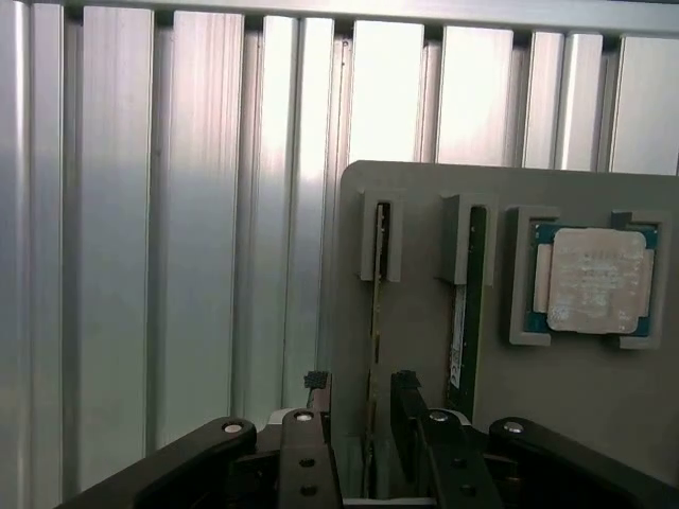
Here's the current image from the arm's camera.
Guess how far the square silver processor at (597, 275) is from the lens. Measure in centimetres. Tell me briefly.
The distance from the camera to the square silver processor at (597, 275) is 17.0 cm.
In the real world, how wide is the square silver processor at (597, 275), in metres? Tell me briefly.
The square silver processor at (597, 275) has a width of 0.040 m.
